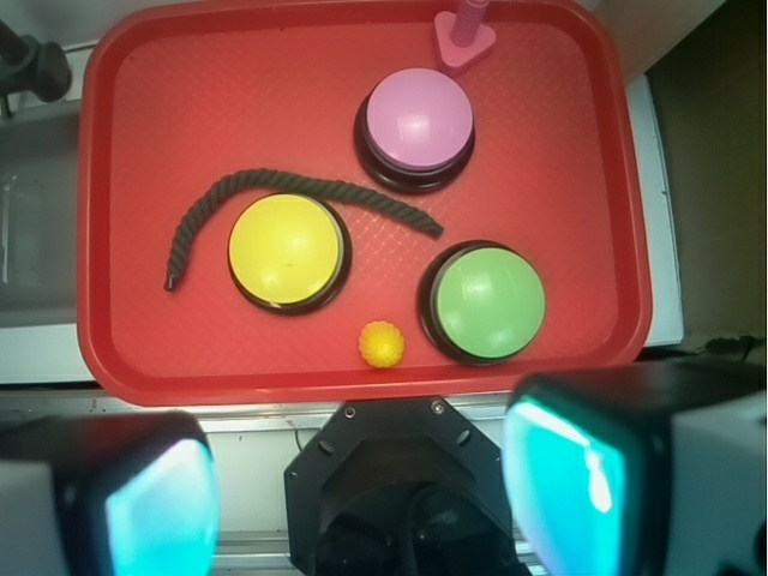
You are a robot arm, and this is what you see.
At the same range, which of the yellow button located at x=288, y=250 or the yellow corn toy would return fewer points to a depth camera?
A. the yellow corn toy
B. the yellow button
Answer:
A
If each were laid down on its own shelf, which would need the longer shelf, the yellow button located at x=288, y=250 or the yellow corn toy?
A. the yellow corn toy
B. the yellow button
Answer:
B
